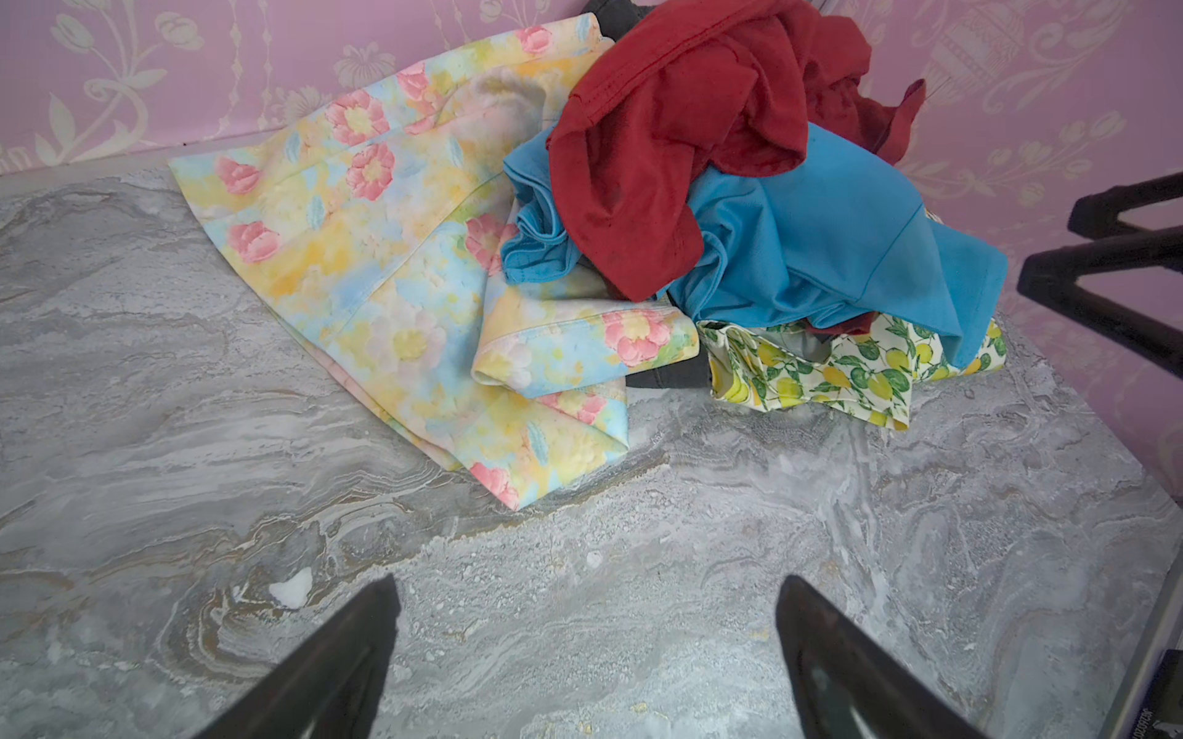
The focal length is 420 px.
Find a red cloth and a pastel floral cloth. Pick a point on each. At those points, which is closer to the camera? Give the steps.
Red cloth: pixel (708, 88), depth ≈ 24.0 cm
Pastel floral cloth: pixel (355, 217), depth ≈ 31.6 cm
Depths: 24.0 < 31.6
Closer: red cloth
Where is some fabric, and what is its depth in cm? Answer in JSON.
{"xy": [827, 247], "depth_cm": 28.1}
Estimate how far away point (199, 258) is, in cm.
29.2
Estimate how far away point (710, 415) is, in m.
0.342
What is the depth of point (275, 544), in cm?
24.0
